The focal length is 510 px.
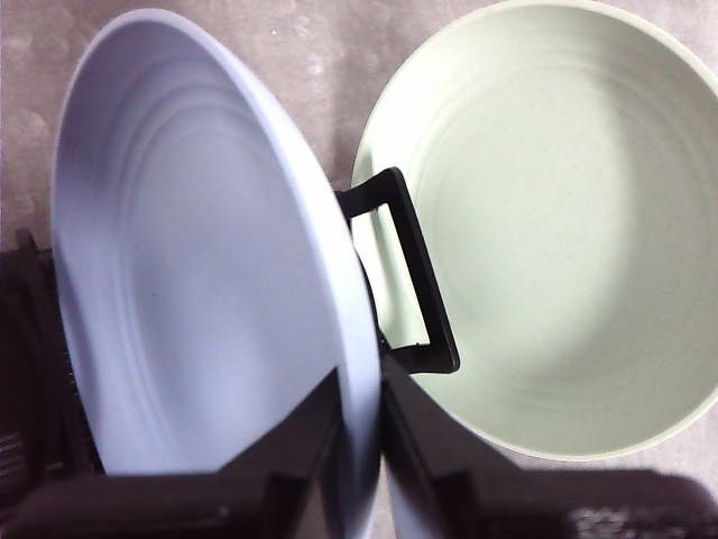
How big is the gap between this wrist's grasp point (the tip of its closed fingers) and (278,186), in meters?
0.062

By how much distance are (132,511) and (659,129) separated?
0.696 feet

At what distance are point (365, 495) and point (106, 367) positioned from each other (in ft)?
0.550

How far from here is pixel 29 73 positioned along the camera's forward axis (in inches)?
10.22

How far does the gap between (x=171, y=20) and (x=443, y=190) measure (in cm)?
16.0

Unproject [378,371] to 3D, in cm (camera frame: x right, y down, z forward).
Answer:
(0.2, 2.1, 10.8)

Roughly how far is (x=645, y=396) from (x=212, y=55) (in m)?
0.195

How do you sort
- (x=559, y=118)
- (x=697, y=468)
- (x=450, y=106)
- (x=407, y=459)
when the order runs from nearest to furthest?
(x=407, y=459) < (x=559, y=118) < (x=450, y=106) < (x=697, y=468)

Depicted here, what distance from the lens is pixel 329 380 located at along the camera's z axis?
0.114m

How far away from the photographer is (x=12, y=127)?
25.3 cm

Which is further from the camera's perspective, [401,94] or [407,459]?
[401,94]

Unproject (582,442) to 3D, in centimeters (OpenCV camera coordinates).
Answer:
(9.1, 7.3, 21.7)

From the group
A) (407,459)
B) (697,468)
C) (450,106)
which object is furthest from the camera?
(697,468)

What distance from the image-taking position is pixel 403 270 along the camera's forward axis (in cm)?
28.1

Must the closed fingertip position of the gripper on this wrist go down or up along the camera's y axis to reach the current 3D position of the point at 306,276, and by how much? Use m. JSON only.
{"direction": "up", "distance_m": 0.028}

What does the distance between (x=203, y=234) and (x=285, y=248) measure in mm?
45

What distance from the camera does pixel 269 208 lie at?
149 mm

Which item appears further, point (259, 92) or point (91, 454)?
point (91, 454)

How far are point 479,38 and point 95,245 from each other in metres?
0.188

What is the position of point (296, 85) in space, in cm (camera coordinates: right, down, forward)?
(-4.4, -11.5, 32.0)

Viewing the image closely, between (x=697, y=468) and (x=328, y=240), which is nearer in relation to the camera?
(x=328, y=240)

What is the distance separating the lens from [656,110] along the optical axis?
193 millimetres

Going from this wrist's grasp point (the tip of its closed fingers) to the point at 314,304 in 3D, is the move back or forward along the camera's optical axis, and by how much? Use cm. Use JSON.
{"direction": "forward", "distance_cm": 2.1}

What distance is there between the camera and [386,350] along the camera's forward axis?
281mm

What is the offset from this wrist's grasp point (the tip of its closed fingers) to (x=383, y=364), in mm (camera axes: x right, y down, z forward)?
(3, -7, 2)

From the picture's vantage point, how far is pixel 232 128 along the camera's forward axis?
151 mm

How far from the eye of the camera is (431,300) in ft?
0.829
